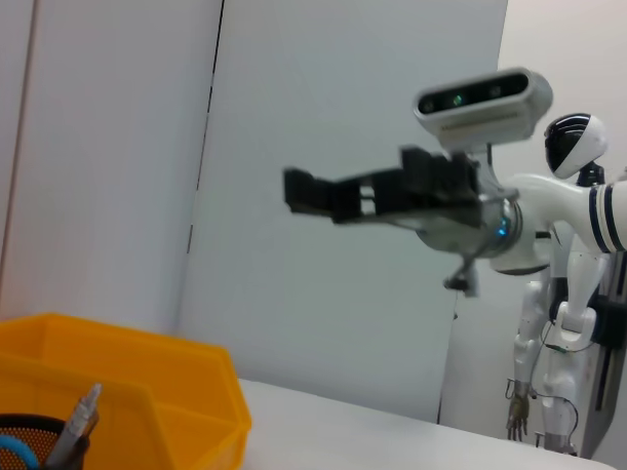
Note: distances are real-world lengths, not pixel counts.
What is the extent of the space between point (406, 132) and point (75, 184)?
440 millimetres

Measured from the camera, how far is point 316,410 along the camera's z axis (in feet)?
2.639

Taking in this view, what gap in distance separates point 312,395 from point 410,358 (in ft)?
0.476

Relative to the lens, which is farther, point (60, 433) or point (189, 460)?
point (189, 460)

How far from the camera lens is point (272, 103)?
89.9 centimetres

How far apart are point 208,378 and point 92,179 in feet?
0.832

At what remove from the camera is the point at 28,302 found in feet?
1.928

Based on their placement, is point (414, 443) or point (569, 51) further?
point (569, 51)

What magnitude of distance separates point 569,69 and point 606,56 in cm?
15.3

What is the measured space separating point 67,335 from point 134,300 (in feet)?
0.711

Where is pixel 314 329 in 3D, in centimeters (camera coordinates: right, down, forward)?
(0.1, 13.6, 89.2)

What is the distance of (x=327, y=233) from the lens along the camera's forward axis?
34.79 inches

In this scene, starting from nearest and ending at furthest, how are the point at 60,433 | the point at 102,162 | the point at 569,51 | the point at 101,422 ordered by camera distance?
the point at 60,433 < the point at 101,422 < the point at 102,162 < the point at 569,51

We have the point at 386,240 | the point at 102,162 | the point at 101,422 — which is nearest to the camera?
the point at 101,422

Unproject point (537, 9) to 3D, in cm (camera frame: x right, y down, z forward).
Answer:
(94.2, -95.1, 266.6)

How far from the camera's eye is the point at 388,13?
0.858 m

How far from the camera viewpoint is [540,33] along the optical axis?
266.2 centimetres

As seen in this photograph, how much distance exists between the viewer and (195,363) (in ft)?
1.819

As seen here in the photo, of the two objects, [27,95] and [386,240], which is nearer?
[27,95]

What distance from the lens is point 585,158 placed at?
208.8cm

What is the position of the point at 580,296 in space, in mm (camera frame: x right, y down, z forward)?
(772, 177, 1829)

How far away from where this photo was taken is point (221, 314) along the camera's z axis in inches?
36.37

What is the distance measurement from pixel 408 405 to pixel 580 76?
2.202 metres
